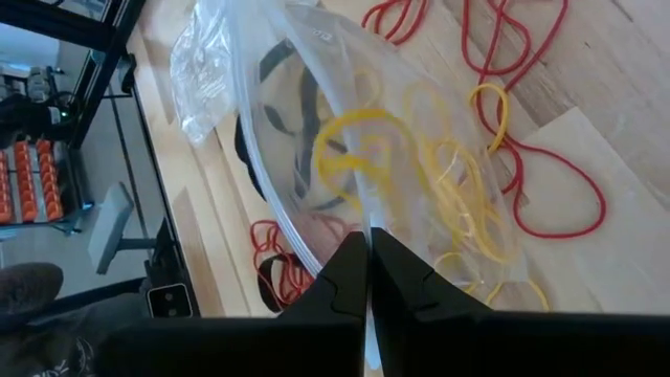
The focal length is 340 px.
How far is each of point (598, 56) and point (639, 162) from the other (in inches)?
2.17

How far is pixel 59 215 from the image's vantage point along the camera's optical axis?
2988 millimetres

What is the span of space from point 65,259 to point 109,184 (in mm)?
978

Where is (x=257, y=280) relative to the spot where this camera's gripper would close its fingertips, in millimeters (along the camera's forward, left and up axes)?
(222, 84, -70)

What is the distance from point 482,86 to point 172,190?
387 mm

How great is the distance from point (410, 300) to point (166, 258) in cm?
42.9

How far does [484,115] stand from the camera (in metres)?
0.200

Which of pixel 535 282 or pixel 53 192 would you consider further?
pixel 53 192

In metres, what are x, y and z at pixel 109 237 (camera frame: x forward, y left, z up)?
(0.823, 0.543, -0.118)

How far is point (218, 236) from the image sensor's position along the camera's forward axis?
1.225ft

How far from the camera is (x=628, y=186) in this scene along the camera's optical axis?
0.519 ft

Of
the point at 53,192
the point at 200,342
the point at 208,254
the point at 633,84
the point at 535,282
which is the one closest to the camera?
the point at 200,342

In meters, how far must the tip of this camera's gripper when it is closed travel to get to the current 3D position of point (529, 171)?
0.126

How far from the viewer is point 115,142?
2.682m

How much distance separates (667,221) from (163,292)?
0.423 meters

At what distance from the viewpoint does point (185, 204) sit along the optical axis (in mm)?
419

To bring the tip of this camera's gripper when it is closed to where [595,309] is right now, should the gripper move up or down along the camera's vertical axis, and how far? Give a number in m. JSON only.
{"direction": "down", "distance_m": 0.041}

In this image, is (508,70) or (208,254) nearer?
(508,70)

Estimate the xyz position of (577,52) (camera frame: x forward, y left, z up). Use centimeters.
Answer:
(17.1, -12.4, 6.9)

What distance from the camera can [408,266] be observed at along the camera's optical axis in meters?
0.076

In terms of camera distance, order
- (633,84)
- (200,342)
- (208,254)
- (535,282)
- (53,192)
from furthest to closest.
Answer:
(53,192), (208,254), (535,282), (633,84), (200,342)

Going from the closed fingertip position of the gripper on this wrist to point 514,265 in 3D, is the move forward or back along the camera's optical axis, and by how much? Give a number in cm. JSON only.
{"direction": "forward", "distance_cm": 7.9}

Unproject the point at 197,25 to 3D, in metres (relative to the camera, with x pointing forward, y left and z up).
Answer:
(0.399, 0.159, 0.192)

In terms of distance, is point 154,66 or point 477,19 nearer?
point 477,19

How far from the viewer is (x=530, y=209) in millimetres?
184

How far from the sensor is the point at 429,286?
0.221ft

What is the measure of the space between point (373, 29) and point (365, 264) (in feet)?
0.709
